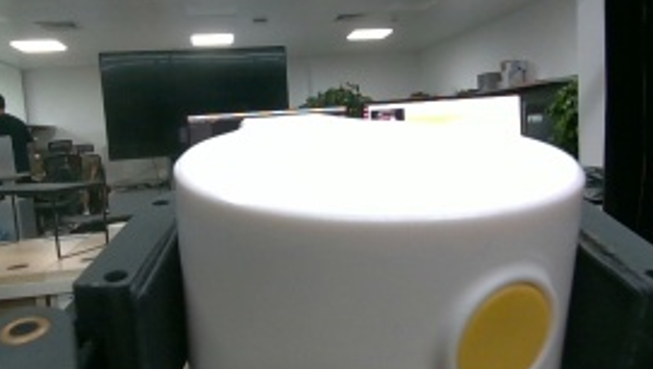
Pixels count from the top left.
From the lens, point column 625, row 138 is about 1.2 meters away.
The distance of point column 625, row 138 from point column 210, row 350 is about 1.4 meters.
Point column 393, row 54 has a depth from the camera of 5.8 meters.
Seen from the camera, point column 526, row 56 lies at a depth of 5.3 meters.
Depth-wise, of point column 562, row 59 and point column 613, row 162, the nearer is point column 613, row 162.
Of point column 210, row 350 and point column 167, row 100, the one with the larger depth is point column 167, row 100.
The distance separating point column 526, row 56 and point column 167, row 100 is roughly 3.5 meters.
